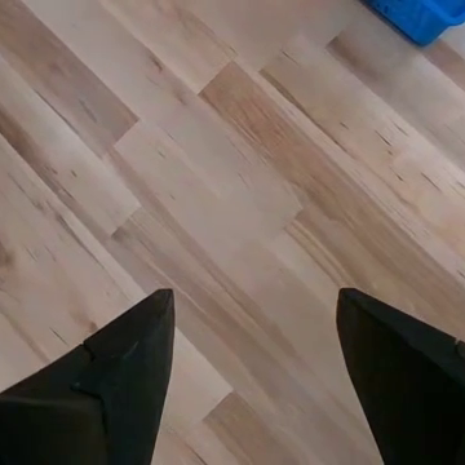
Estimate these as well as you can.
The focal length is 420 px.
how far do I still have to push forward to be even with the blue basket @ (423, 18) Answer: 20.2cm
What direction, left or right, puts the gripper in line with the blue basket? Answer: right
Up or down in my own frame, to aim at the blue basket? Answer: up
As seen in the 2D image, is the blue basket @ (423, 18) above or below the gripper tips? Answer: above
